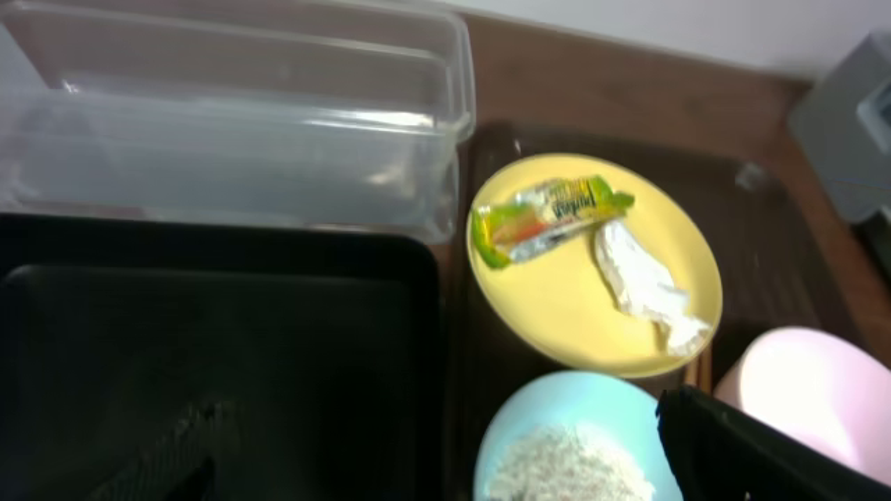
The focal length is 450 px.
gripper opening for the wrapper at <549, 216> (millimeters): 49
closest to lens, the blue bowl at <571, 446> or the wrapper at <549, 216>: blue bowl
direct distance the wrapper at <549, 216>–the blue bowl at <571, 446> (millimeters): 159
